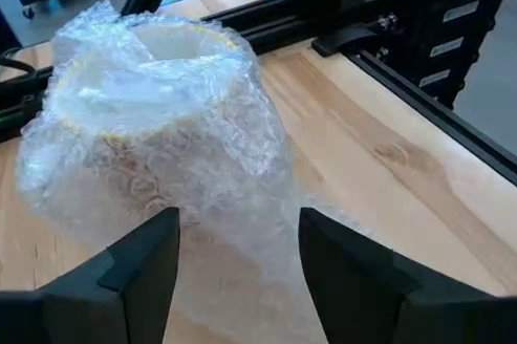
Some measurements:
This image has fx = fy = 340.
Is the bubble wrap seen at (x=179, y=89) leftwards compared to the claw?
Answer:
Yes
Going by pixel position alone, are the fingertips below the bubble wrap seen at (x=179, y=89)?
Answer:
Yes
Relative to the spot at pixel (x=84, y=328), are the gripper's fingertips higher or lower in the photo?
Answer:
Higher
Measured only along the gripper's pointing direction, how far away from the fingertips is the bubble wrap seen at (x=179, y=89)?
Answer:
5 cm
